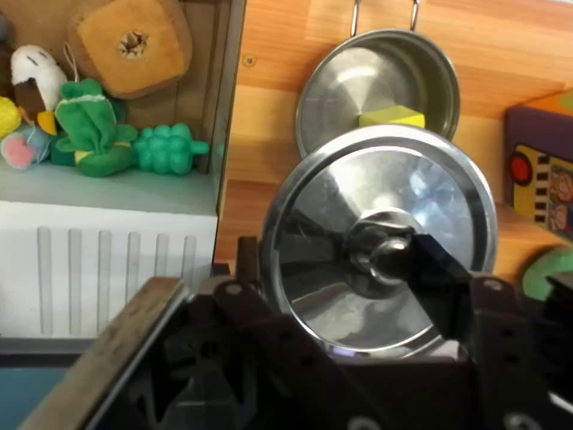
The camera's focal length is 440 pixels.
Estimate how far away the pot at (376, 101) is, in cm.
24.9
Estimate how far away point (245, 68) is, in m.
0.259
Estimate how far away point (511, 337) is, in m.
0.093
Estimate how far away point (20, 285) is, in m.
0.287
